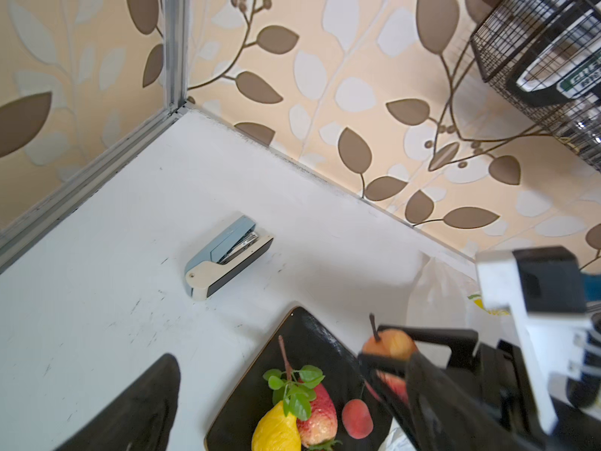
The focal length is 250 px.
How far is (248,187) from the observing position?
514 mm

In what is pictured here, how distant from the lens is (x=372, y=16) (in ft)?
1.384

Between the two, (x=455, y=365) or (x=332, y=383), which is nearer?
(x=455, y=365)

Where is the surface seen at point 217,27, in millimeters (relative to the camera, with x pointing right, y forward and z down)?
(-165, 489, -363)

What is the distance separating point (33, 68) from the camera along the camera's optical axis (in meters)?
0.299

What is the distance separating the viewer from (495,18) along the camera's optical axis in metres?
0.376

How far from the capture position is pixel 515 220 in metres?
0.615

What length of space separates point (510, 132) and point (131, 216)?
0.693 metres

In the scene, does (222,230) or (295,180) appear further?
(295,180)

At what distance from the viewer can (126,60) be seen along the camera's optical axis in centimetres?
43.0

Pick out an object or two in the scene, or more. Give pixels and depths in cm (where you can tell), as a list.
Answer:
- green label [598, 64]
- wire basket [500, 51]
- black tool case [559, 93]: 31.5 cm

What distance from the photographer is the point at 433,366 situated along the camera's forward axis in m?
0.084

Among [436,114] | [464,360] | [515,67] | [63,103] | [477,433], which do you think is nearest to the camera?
[477,433]

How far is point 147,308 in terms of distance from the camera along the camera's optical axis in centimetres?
33.1

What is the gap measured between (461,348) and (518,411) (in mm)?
57

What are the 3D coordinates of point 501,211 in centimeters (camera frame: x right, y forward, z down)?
(47.3, 60.6, -3.1)

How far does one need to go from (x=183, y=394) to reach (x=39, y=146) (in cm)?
37.7

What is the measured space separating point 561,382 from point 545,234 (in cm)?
63.3
